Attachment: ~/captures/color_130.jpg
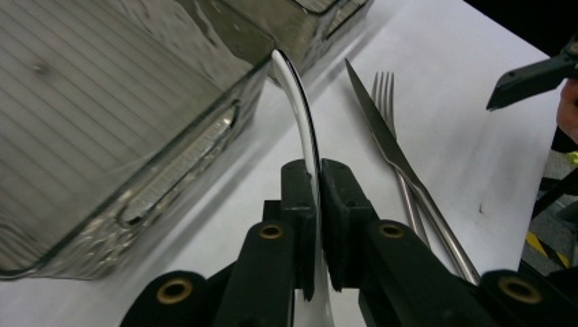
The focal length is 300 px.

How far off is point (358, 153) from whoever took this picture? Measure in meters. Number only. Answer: 0.242
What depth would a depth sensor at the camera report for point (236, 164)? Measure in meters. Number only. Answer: 0.212
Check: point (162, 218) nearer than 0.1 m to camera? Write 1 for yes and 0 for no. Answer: 0
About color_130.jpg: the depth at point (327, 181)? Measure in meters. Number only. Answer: 0.089
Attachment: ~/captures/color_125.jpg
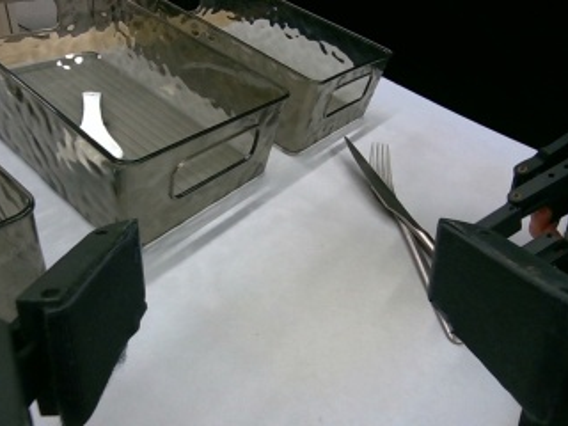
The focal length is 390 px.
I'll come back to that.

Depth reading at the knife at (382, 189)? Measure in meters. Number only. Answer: 0.354
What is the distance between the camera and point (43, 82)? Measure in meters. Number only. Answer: 0.351
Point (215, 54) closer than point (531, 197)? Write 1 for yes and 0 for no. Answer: 0
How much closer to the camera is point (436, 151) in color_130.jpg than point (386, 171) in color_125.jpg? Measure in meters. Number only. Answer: 0.126
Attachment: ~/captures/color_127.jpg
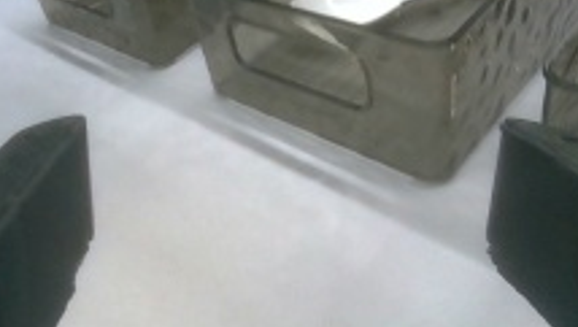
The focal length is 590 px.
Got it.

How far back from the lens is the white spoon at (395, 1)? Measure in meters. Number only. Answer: 0.361
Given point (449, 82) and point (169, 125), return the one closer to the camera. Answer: point (449, 82)
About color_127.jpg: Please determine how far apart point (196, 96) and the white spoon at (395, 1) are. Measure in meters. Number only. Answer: 0.136
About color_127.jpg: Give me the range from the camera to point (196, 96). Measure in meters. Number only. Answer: 0.347
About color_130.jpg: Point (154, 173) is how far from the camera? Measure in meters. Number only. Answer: 0.127
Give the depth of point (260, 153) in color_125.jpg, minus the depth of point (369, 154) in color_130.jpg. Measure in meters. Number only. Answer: 0.064
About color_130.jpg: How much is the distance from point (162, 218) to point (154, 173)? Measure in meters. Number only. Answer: 0.069
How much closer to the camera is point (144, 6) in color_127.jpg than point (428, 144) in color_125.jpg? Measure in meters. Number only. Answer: 0.111
